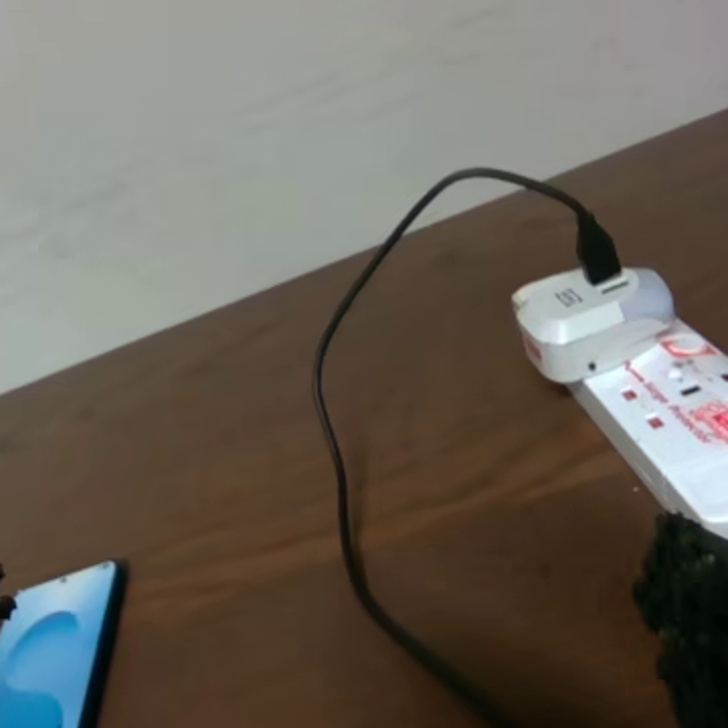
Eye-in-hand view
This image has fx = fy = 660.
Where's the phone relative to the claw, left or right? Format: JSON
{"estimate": "left"}

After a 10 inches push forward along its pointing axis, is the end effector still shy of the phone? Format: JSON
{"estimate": false}

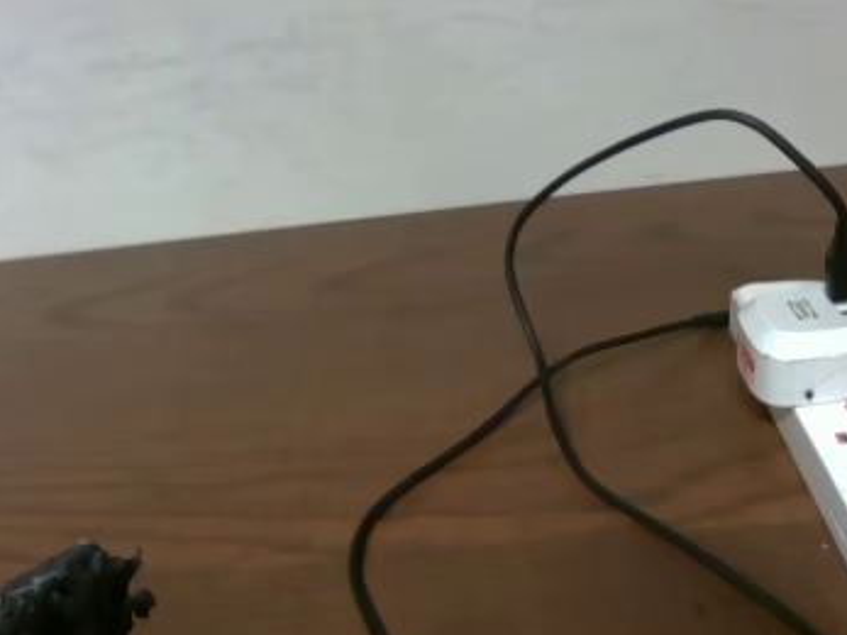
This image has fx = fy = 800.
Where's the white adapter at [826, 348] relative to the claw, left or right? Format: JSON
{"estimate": "right"}

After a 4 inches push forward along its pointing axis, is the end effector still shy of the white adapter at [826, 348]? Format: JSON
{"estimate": true}

